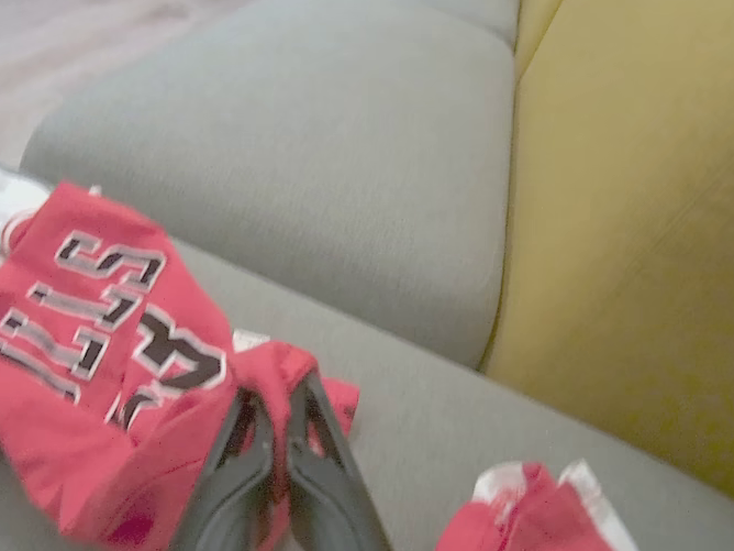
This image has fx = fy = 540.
Using depth, how far is the spot at pixel <486, 157> from the spot at pixel <364, 318>, in centimetres? Leave out the unit.
=> 36.9
Using depth, how far is the spot at pixel <627, 110> from the spot at pixel <43, 217>, in centimetres? Leave out the unit.
=> 53.3
Using depth, how far is the spot at pixel <221, 57> from the spot at pixel <193, 12>, in centimetres? Leave out the unit.
=> 141.5
So how far away from us is the spot at pixel <664, 169> in this picture, in centimetres? Leave out the unit.
=> 45.8
Under 120 cm from the camera, the spot at pixel <627, 110>? True or false?
=> True
